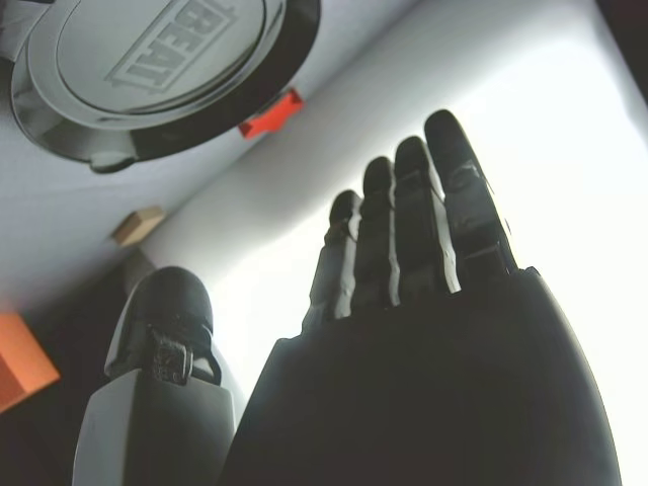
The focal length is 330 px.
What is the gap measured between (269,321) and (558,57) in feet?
1.42

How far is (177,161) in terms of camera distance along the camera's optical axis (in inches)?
11.75

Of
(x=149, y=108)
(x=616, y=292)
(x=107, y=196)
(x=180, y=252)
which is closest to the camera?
(x=149, y=108)

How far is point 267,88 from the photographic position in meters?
0.23

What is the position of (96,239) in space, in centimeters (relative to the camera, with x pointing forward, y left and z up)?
(35.8, 26.9, 2.0)

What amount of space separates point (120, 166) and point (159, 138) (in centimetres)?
3.0

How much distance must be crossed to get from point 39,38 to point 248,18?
0.10m

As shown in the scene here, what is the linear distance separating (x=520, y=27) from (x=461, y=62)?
0.181 feet

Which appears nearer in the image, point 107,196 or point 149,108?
point 149,108

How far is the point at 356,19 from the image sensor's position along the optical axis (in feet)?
0.83

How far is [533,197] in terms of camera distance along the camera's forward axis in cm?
34.4

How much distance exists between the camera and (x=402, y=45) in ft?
1.01

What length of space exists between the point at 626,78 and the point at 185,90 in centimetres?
36.2

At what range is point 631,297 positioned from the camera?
354 mm

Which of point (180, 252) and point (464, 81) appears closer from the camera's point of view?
point (464, 81)

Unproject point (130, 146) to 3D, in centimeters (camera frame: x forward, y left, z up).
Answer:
(20.8, 13.5, 7.0)

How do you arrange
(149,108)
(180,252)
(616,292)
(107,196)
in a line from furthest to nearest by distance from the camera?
(180,252), (616,292), (107,196), (149,108)

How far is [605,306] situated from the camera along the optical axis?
1.202 ft

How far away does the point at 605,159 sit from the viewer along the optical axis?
317 mm

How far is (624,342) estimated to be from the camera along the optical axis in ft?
1.23

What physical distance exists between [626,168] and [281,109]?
1.073ft

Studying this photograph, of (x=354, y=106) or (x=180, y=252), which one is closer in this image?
(x=354, y=106)

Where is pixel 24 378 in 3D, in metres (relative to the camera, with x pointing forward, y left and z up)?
(0.372, 0.368, -0.137)
